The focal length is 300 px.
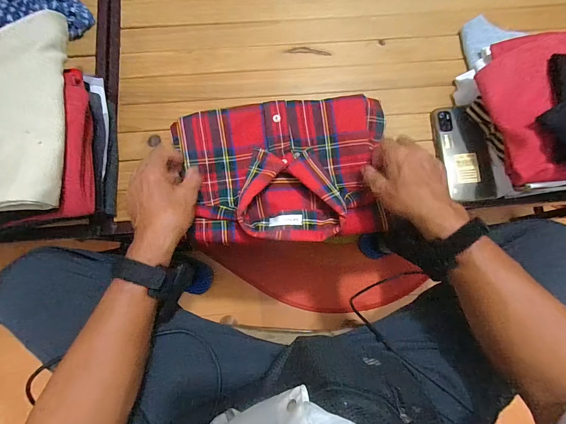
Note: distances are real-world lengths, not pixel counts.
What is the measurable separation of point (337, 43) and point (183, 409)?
615 millimetres

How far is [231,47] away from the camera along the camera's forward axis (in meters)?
0.535

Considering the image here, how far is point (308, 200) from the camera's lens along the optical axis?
1.501 feet

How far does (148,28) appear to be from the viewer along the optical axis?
0.544 metres

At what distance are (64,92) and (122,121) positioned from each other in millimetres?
110

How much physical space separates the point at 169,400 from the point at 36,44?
0.493m

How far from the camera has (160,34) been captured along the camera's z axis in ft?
1.782

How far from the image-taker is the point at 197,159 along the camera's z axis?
0.453 m

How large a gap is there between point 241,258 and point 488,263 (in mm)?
629

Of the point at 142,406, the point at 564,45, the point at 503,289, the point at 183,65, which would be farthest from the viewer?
the point at 183,65

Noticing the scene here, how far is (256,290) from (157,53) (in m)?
0.601

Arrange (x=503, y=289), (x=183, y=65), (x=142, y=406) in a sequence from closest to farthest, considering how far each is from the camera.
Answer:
(x=503, y=289), (x=142, y=406), (x=183, y=65)

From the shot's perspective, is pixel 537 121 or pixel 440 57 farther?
pixel 440 57

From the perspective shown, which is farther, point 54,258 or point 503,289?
point 54,258

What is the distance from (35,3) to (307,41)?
1.575ft

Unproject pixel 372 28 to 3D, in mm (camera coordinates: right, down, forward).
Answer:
(162, -331, 545)

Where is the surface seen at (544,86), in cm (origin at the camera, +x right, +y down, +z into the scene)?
(34.3, -16.6, 39.7)

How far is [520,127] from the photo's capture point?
0.400m

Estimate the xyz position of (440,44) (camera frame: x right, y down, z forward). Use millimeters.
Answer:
(275, -294, 528)

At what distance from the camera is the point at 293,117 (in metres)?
0.471

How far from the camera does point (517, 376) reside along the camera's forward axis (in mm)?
301

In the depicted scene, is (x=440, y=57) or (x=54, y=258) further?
(x=440, y=57)

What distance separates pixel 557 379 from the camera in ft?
0.896
